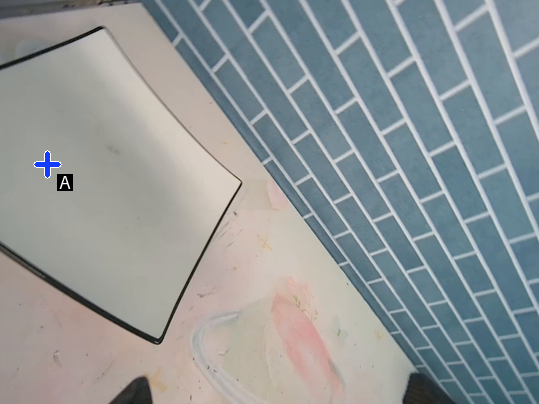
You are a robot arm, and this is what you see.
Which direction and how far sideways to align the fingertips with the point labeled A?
Left by 19 cm
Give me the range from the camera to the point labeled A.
25 cm
